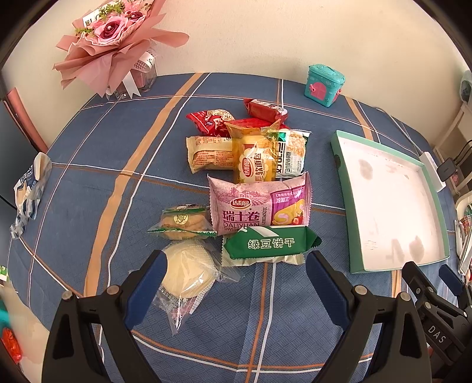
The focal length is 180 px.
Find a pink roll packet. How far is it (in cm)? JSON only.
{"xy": [276, 202], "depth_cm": 16.0}
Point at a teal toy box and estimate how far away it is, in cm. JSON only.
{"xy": [325, 83], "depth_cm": 29.9}
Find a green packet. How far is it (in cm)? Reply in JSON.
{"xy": [253, 241], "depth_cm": 14.9}
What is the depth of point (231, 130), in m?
0.20
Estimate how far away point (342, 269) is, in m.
0.19
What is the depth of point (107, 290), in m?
0.06
